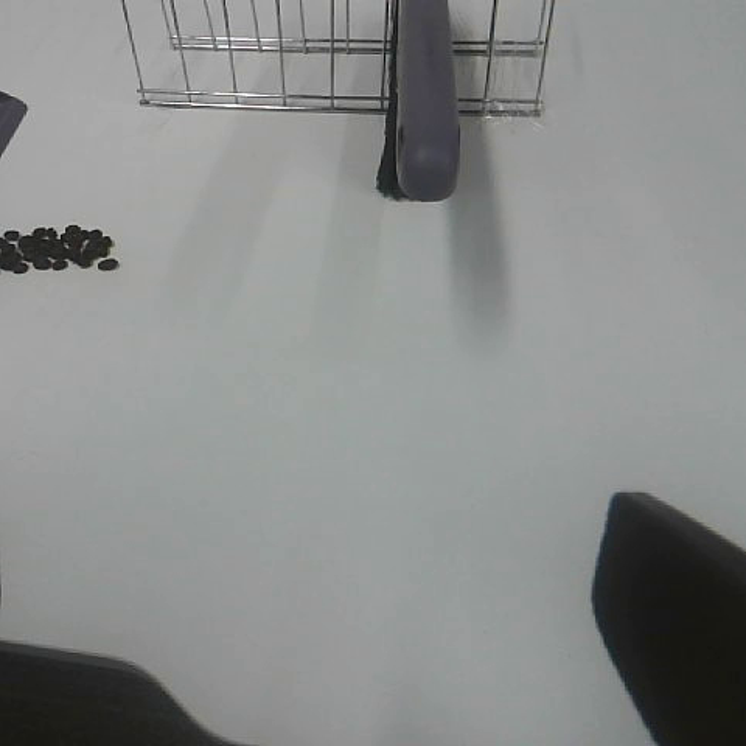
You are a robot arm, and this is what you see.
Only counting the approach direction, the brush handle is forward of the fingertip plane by 27.3 centimeters.
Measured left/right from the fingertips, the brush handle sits 6.5 centimeters to the right.
